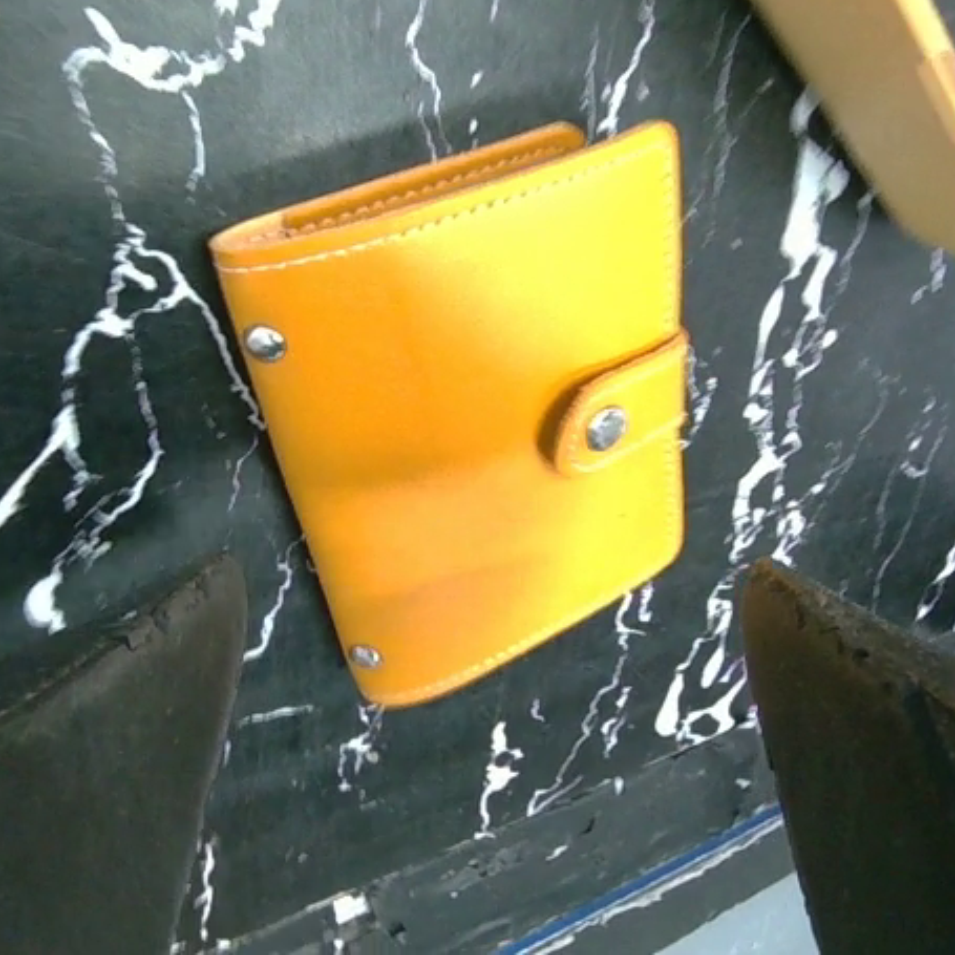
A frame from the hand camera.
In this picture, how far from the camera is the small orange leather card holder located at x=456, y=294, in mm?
I'd say 147 mm.
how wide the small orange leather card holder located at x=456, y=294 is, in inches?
3.2 in or so.
